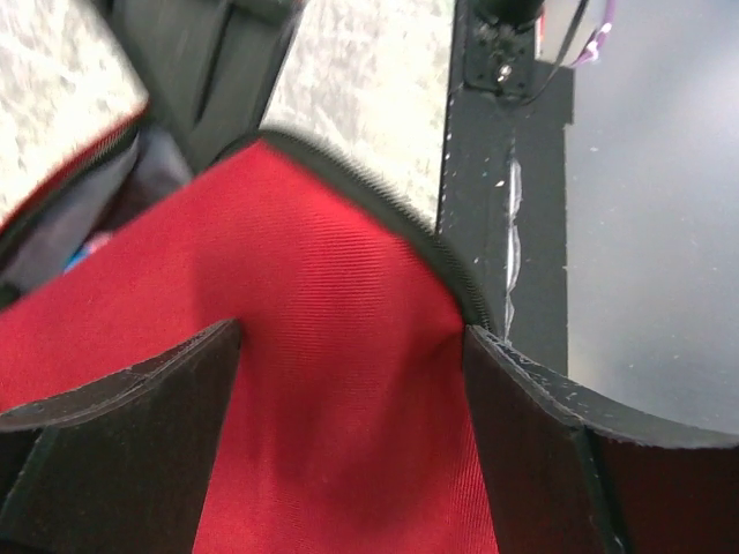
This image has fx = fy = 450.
Prompt: Which is more close to camera, point (x=409, y=159) or point (x=244, y=485)?
a. point (x=244, y=485) b. point (x=409, y=159)
Response: a. point (x=244, y=485)

Prompt: Which is more close to camera, point (x=268, y=373) or point (x=300, y=49)?
a. point (x=300, y=49) b. point (x=268, y=373)
Response: b. point (x=268, y=373)

Prompt: Which is more close to camera, point (x=79, y=433) or point (x=657, y=248)?
a. point (x=657, y=248) b. point (x=79, y=433)
Response: b. point (x=79, y=433)

Prompt: Between point (x=75, y=120) and point (x=79, y=433), how far is it?
a. 184 millimetres b. 822 millimetres c. 389 millimetres
Response: c. 389 millimetres

Prompt: Find the distance between point (x=75, y=120) and the camera.
a. 367 millimetres b. 635 millimetres
Response: a. 367 millimetres

Prompt: Judging from the image, how far is point (x=657, y=248) from point (x=244, y=485)?
a. 412 millimetres b. 229 millimetres c. 1331 millimetres d. 740 millimetres
Response: a. 412 millimetres

